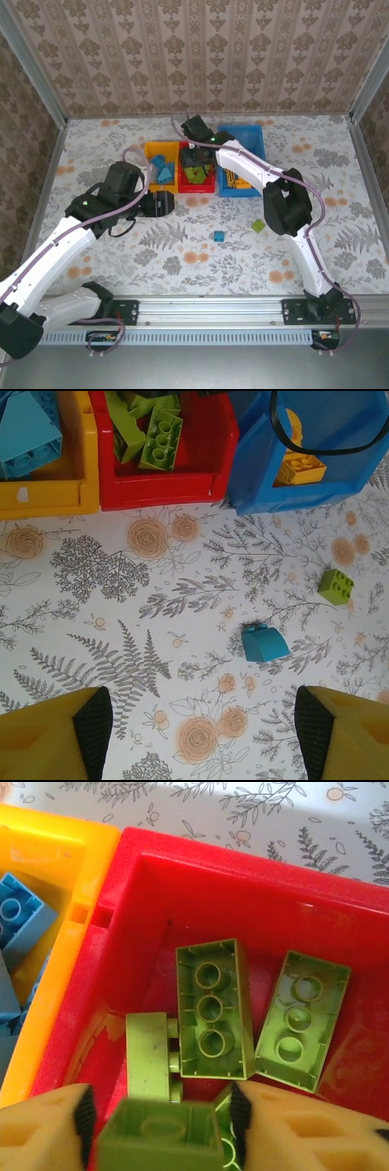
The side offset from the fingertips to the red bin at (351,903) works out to 59 mm to the right.
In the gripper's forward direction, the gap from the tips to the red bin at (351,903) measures 29 mm.
